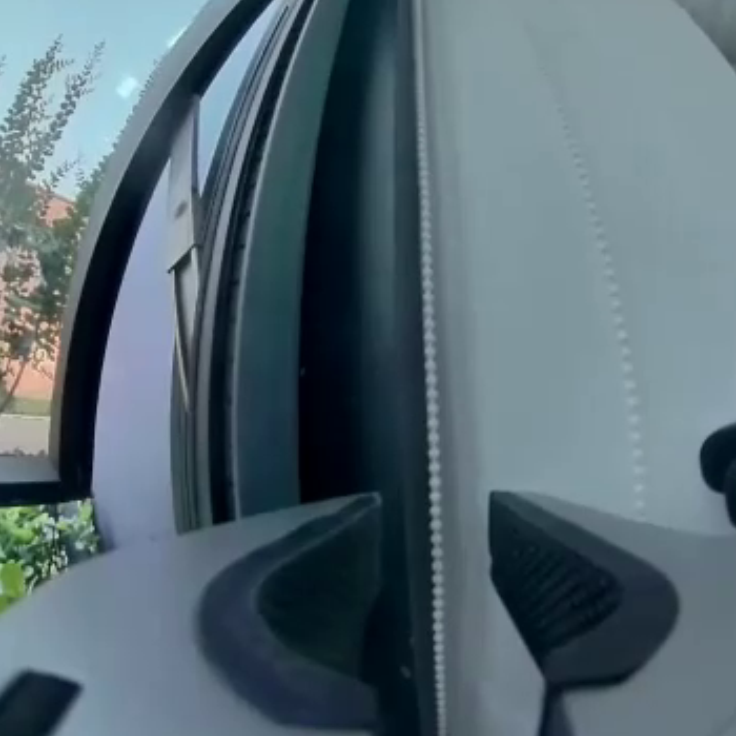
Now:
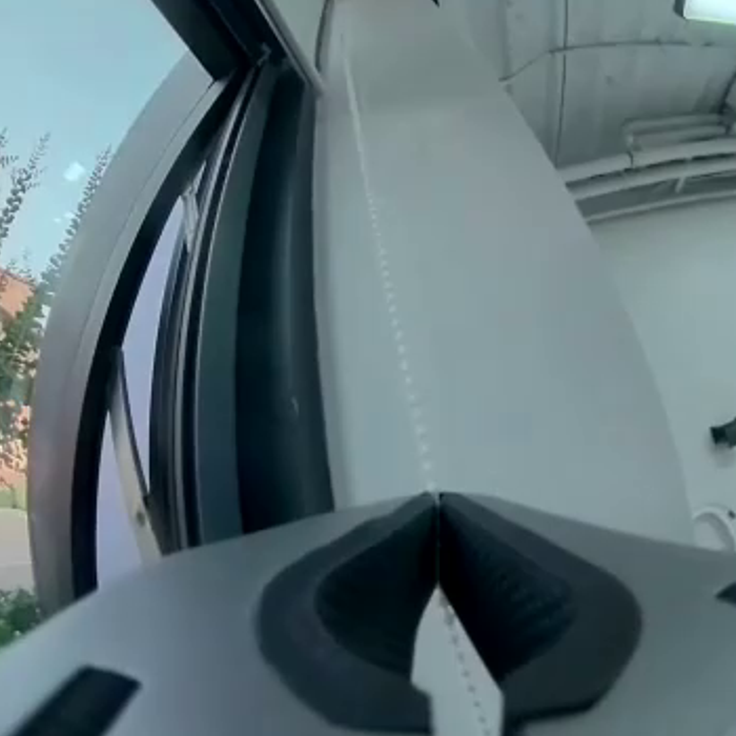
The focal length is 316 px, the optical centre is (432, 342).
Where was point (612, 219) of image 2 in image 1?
hidden
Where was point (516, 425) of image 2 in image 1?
[632, 122]
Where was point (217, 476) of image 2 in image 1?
[302, 106]
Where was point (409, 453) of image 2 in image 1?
[513, 143]
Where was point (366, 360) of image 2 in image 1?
[468, 81]
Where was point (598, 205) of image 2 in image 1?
hidden
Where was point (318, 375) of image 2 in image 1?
[414, 92]
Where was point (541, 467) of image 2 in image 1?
[662, 158]
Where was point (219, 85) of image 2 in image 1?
out of view
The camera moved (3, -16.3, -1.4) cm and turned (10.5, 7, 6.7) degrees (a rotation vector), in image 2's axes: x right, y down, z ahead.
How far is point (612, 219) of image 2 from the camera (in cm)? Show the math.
Same point in image 1: hidden, so can't triangulate
Depth ≈ 189.6 cm
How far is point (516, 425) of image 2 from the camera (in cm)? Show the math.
Same point in image 1: (632, 122)
Lens distortion: too large to triangulate
Depth ≈ 19.3 cm
